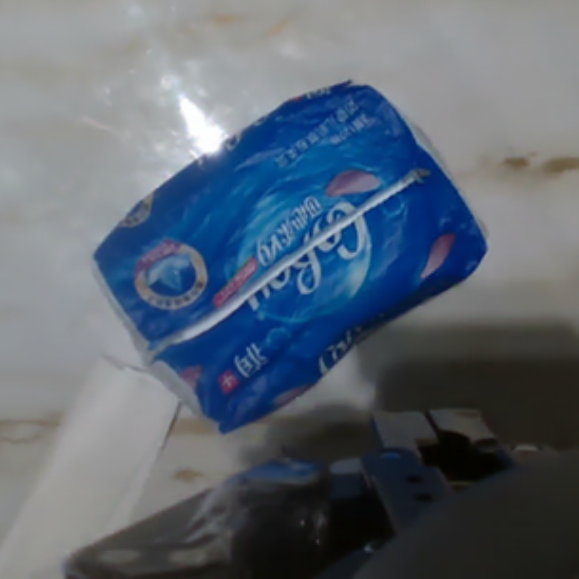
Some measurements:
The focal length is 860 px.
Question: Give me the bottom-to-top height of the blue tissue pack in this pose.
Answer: The blue tissue pack rises 4.8 cm from the work surface.

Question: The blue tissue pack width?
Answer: Edge to edge, the blue tissue pack spans 10.2 cm.

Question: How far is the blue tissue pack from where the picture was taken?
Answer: Along the camera's viewing axis, the blue tissue pack is 35.0 cm out.

